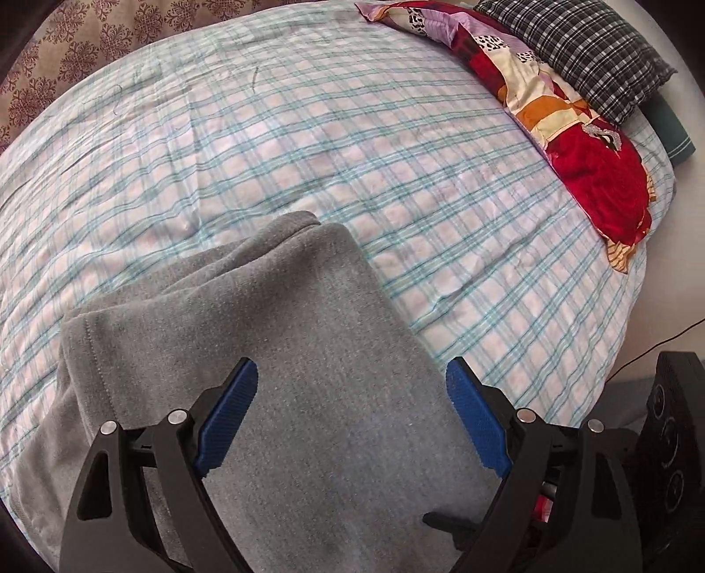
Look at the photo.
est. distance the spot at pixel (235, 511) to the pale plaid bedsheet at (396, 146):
31.7 centimetres
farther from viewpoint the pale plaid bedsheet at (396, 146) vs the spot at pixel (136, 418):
The pale plaid bedsheet at (396, 146)
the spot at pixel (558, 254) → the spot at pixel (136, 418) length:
38.9 centimetres
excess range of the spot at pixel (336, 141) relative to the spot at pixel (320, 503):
11.0 centimetres
